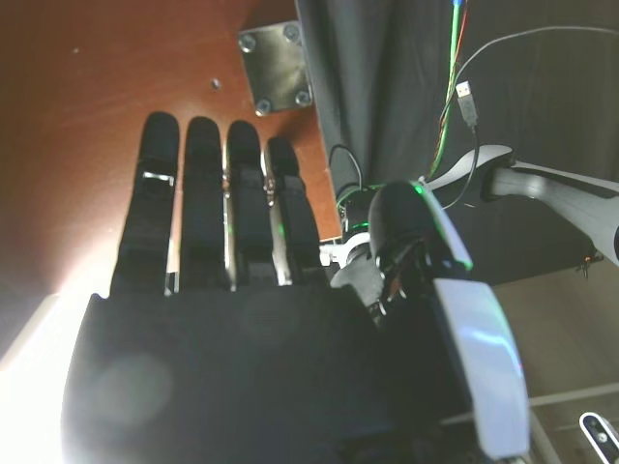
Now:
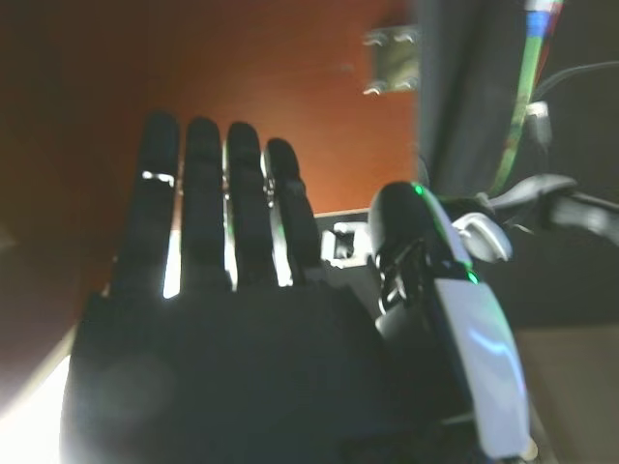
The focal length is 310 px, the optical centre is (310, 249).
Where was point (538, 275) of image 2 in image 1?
[490, 235]
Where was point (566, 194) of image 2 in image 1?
[506, 166]
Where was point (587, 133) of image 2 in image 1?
[521, 92]
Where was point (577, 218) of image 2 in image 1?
[517, 188]
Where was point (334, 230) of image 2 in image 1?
hidden
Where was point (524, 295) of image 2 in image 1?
[480, 256]
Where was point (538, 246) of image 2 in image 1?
[487, 207]
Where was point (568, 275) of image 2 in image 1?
[518, 231]
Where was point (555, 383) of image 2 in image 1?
[519, 332]
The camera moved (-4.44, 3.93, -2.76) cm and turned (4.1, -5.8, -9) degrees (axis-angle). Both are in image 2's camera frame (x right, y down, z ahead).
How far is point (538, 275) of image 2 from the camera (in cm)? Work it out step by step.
Match in image 1: (490, 235)
Lens distortion: too large to triangulate
Depth ≈ 92.1 cm
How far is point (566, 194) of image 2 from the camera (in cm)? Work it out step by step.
Match in image 1: (506, 166)
Lens distortion: too large to triangulate
Depth ≈ 47.7 cm
